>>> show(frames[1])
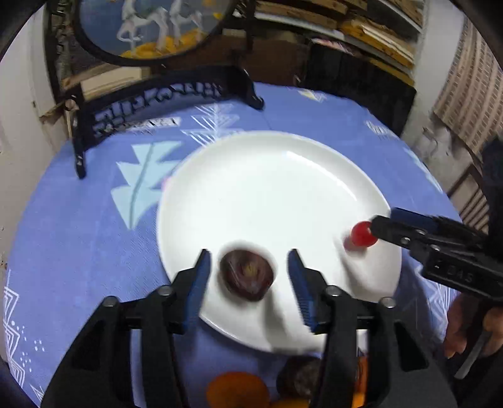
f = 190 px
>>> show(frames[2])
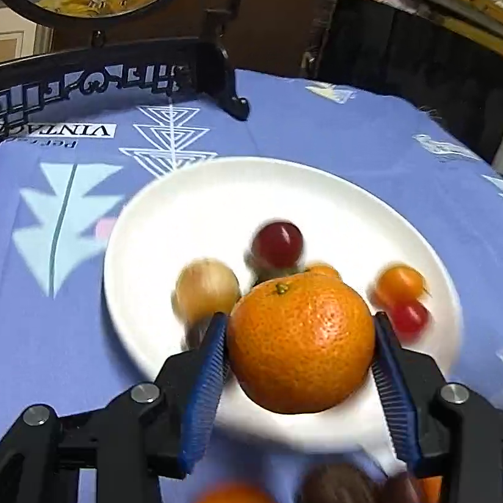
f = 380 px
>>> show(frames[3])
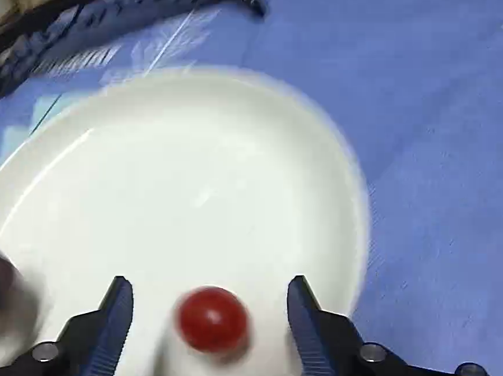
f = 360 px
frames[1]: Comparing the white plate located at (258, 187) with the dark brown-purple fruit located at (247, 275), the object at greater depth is the white plate.
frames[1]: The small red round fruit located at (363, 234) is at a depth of 17 cm.
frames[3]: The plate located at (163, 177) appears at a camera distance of 23 cm.
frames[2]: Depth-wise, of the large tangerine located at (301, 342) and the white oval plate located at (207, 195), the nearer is the large tangerine.
